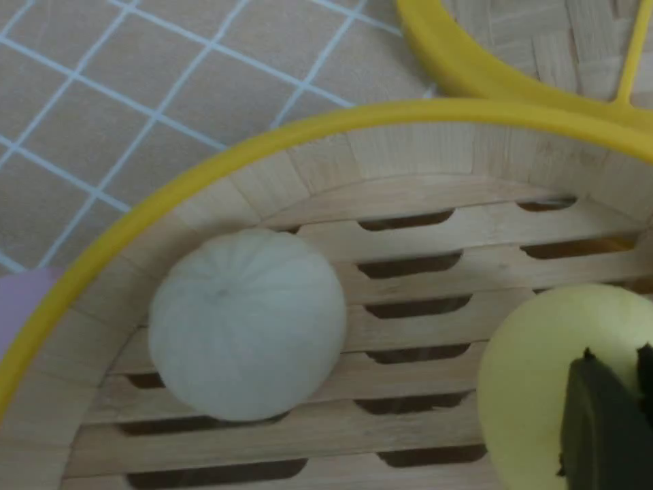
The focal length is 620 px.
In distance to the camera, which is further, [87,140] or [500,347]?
[87,140]

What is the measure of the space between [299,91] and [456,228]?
104 millimetres

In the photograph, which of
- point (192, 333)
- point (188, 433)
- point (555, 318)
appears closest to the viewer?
point (555, 318)

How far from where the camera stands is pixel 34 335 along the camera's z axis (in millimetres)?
168

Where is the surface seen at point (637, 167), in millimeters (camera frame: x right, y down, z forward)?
(80, -20, 154)

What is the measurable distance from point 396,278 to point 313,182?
3.8cm

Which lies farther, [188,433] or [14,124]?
[14,124]

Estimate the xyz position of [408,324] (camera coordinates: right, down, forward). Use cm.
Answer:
(2.4, 2.3, 17.9)

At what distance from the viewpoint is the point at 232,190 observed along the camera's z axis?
0.584 ft

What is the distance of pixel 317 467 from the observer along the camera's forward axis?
168 millimetres

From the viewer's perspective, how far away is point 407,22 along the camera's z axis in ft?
0.785

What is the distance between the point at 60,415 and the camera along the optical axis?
17.6 centimetres

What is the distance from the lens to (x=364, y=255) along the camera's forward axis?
0.192m

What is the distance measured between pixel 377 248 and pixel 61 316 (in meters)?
0.090

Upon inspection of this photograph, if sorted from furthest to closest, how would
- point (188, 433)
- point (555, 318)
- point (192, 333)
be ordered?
point (188, 433) → point (192, 333) → point (555, 318)

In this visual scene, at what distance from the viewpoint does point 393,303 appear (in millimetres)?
185

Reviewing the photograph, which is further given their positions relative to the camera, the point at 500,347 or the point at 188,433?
the point at 188,433

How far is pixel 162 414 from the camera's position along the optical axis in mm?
185

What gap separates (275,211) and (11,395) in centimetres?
8.6

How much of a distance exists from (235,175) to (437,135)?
5.8cm

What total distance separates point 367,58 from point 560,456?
18.4 cm

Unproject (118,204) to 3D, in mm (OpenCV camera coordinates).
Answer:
(-83, -16, 255)

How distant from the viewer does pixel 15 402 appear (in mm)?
162
